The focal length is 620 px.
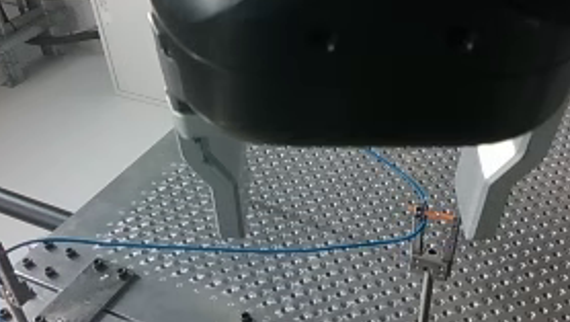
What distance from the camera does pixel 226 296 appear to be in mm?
609

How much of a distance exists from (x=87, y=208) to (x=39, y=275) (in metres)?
0.107

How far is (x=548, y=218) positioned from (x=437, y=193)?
122 millimetres

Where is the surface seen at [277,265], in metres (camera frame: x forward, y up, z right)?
(0.640, -0.108, -0.007)

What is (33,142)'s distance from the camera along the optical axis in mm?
2069

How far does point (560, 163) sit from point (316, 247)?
33.0 centimetres

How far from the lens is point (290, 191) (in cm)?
73.3

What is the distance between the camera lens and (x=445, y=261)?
18.30 inches

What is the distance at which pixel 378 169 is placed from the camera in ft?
2.496

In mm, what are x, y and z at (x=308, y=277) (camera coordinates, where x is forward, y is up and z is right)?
(623, -118, 24)

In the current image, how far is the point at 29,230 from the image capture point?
5.814 ft

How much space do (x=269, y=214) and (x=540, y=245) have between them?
293mm

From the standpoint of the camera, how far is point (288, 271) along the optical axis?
632 mm

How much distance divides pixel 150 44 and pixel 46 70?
62.2 cm

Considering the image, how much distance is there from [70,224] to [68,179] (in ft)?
4.147

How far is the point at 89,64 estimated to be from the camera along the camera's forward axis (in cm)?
246.7

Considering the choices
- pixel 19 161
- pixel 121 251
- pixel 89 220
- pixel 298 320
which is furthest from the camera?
pixel 19 161

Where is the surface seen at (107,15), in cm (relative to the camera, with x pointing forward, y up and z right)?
(206.0, 46.9, -57.2)

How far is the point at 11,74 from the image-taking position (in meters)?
2.339

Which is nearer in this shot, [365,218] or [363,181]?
[365,218]

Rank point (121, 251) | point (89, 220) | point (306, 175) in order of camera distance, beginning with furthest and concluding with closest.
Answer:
point (306, 175), point (89, 220), point (121, 251)

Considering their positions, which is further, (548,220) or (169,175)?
(169,175)
